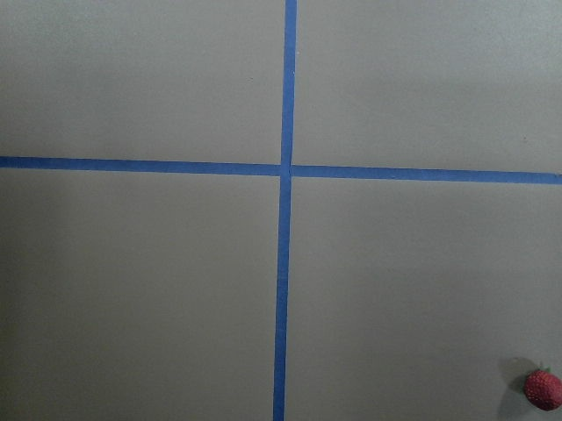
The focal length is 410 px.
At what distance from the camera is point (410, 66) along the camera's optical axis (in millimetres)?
349

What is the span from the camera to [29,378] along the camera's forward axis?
0.361 m

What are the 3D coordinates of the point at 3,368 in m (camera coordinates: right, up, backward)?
(-0.247, -0.139, -0.361)

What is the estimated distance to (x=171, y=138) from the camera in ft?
1.157

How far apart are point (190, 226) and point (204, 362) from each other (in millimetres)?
120

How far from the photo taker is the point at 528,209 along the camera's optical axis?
0.351 m

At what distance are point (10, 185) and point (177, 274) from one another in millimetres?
166

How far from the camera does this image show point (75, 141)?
354 millimetres

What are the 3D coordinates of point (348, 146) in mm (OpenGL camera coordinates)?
(57, 57, -351)

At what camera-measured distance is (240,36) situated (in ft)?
1.146

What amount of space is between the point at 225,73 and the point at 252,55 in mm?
28

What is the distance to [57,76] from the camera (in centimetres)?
35.3

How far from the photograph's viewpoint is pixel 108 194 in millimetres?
355

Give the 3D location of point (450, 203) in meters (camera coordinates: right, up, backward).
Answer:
(0.145, 0.008, -0.352)

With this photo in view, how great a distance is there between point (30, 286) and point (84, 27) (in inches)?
9.08

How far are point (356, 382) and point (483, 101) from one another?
0.267 m

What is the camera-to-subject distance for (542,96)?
34.8cm

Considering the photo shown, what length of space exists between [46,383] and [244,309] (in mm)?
189
